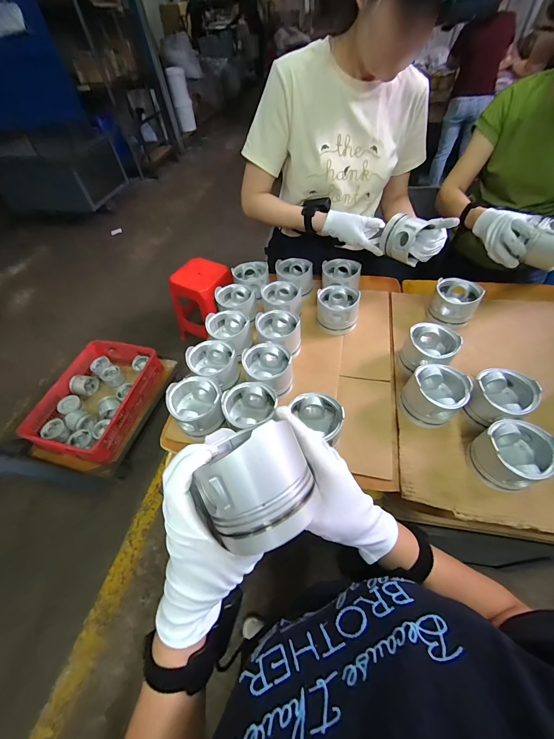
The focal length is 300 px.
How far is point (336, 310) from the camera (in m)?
0.75
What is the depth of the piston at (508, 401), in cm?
59.1
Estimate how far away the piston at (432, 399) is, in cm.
60.0
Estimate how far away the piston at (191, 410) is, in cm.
60.6
